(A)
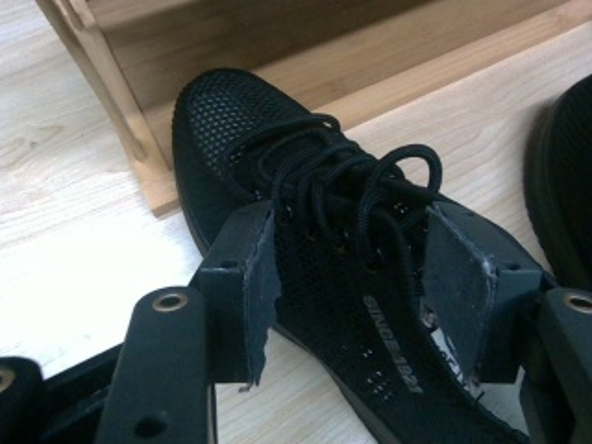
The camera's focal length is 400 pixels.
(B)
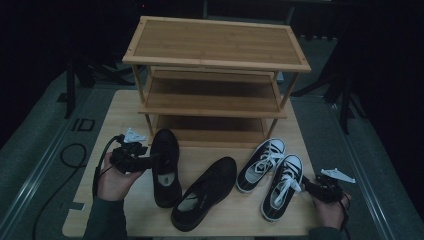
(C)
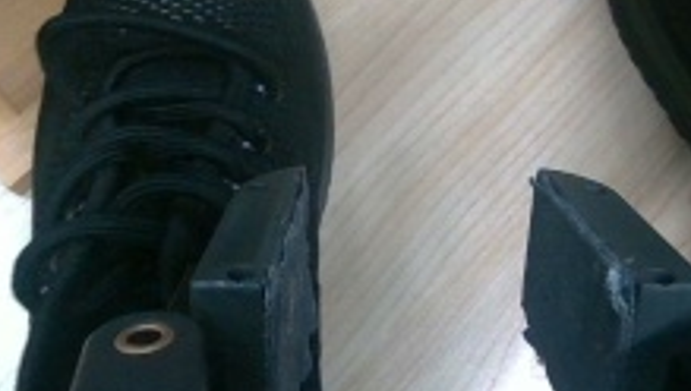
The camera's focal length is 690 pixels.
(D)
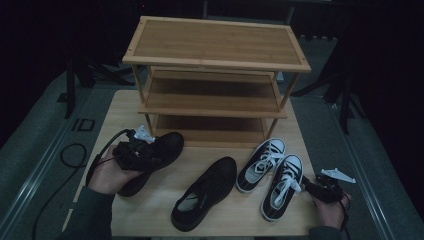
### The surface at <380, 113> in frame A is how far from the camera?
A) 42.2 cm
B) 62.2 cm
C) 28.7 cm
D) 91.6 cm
C

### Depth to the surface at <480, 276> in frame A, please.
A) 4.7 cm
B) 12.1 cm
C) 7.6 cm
C

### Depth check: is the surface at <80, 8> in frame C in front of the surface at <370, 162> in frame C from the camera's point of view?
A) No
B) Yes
B

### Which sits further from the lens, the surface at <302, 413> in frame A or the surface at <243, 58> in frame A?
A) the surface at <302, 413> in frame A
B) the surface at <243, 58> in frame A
B

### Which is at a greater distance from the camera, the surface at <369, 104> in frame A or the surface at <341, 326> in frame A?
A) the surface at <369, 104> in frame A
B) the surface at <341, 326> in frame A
A

